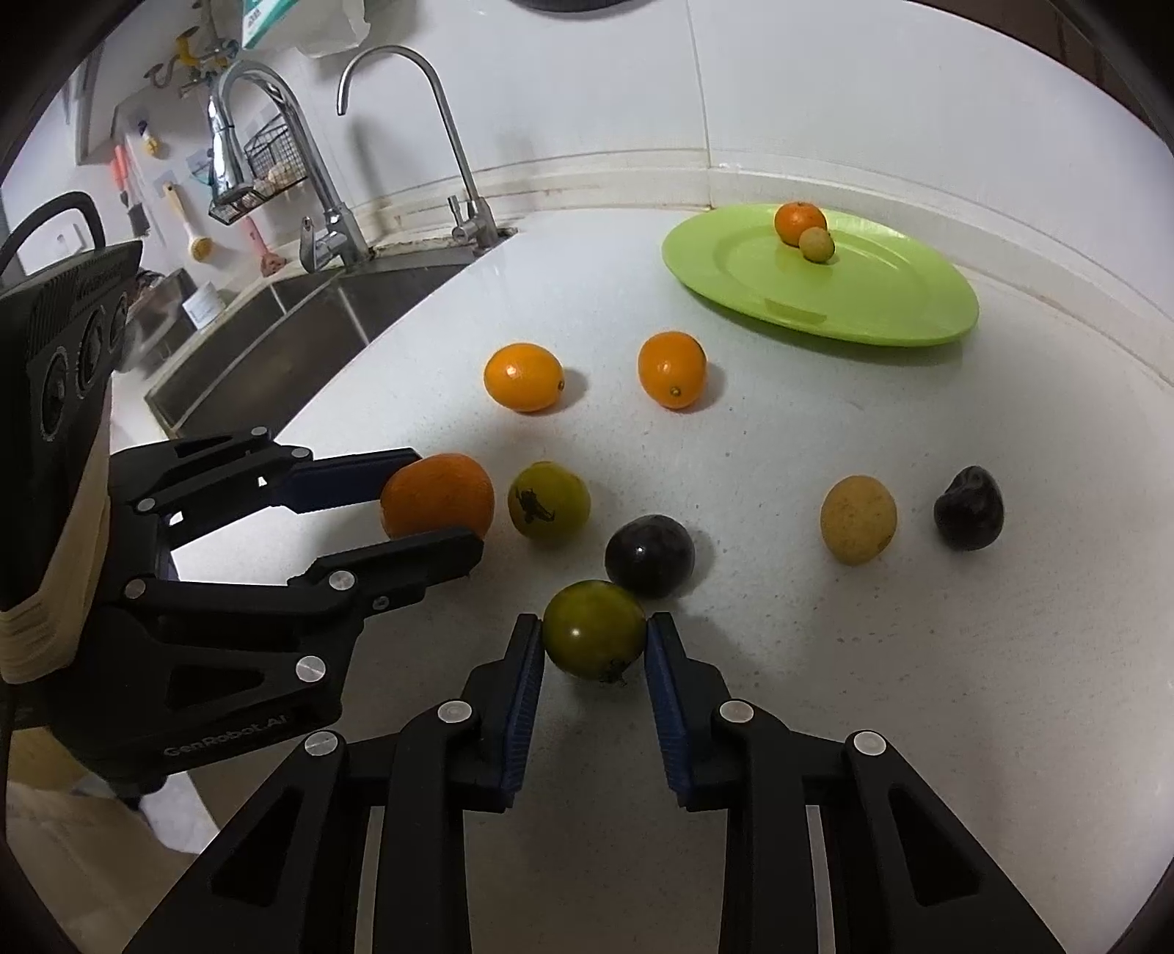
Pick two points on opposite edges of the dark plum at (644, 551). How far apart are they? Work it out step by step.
Real size ≈ 2.6 cm
Opposite edges: (614, 534), (689, 577)
Size in pixels = √((689 - 614)² + (577 - 534)²) = 86 px
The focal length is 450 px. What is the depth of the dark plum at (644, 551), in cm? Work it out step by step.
Distance = focal length · real size / size in pixels = 450 · 2.6 / 86 = 13.6 cm
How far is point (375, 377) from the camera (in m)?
0.269
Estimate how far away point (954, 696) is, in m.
0.100
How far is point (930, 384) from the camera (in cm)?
17.9
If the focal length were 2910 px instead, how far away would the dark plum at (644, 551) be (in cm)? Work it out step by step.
Distance = focal length · real size / size in pixels = 2910 · 2.6 / 86 = 88.0 cm
